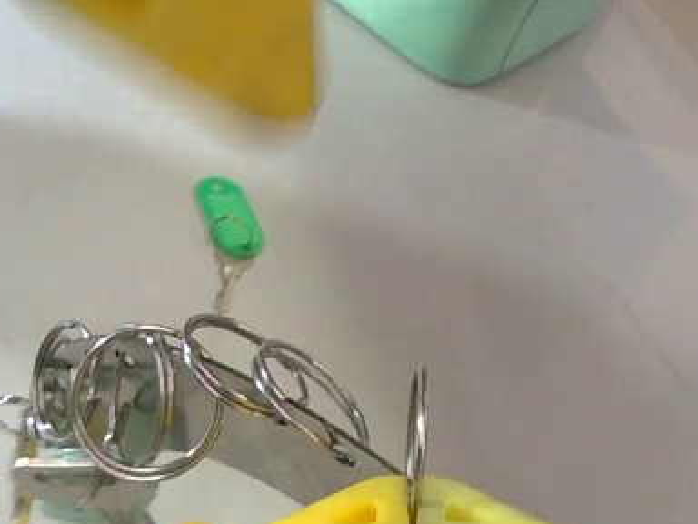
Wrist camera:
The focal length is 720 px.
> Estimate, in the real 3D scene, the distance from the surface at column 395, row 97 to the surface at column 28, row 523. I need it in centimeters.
Around 31.0 cm.
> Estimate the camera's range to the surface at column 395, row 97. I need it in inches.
Close to 17.3 in.
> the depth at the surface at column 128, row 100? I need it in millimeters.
Depth: 356 mm.
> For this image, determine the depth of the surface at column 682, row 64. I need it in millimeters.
Its depth is about 644 mm.
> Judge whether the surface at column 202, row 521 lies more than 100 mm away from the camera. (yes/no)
Yes
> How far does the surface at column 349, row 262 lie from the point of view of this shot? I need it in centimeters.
The camera is 33.5 cm from the surface at column 349, row 262.
